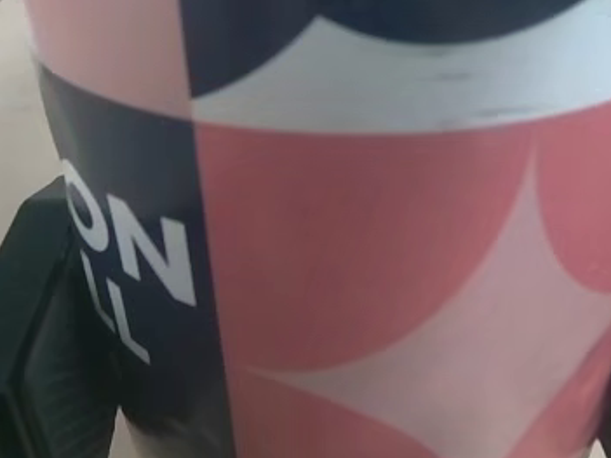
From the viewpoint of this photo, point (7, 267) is 6.5 cm away.
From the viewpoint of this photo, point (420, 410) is 5.6 cm away.
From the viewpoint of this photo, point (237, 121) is 5.1 cm away.
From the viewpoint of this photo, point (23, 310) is 6.1 cm away.
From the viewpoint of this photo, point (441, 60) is 4.6 cm away.
